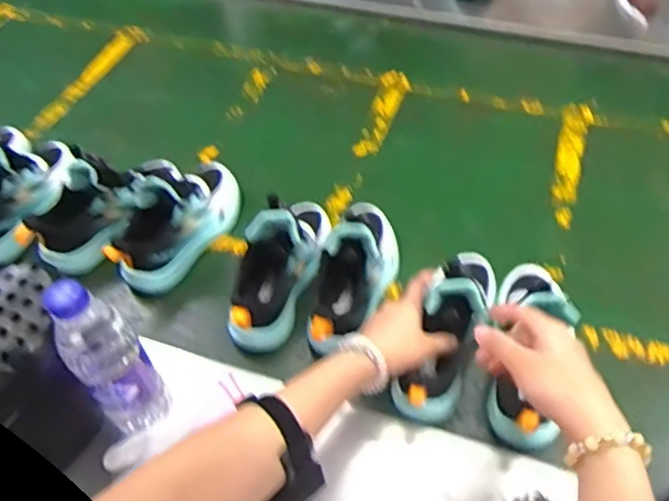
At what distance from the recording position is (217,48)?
3.412 feet

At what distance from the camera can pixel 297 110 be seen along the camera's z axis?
97.3 centimetres

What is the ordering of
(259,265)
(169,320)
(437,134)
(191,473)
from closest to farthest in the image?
(191,473) < (259,265) < (169,320) < (437,134)

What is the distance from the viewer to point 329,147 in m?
0.921

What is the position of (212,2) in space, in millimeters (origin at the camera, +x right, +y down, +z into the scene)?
(-253, -516, 1245)

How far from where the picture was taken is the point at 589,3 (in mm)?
1268

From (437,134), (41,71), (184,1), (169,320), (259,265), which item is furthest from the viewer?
(184,1)

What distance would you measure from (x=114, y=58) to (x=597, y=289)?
2.917 ft

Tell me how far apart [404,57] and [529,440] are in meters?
0.790

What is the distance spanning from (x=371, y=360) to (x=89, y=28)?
899 mm

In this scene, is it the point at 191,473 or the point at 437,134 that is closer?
the point at 191,473

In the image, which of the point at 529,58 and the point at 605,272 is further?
the point at 529,58

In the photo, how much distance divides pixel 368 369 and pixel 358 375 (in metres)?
0.012

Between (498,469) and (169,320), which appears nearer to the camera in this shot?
(498,469)

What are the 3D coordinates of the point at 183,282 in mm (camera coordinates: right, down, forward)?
(-196, 41, 777)

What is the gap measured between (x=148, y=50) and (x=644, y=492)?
3.320 feet

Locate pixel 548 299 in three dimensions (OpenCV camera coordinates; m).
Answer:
(0.208, 0.047, 0.581)

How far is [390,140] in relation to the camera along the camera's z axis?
0.937m

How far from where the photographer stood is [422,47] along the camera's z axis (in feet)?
3.764

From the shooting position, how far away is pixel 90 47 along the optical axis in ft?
3.635

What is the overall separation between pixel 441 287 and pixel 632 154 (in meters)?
0.496

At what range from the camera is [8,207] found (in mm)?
776

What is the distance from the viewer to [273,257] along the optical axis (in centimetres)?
69.6
